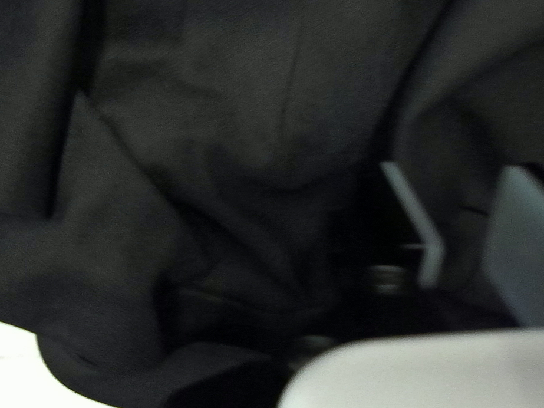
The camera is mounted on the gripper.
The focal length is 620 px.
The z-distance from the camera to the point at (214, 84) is 17 centimetres.
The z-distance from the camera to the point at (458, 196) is 20 centimetres.
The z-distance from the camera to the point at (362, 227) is 14 centimetres.
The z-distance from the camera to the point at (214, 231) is 18 centimetres.
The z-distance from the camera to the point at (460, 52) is 17 centimetres.
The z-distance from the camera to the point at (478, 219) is 21 centimetres.
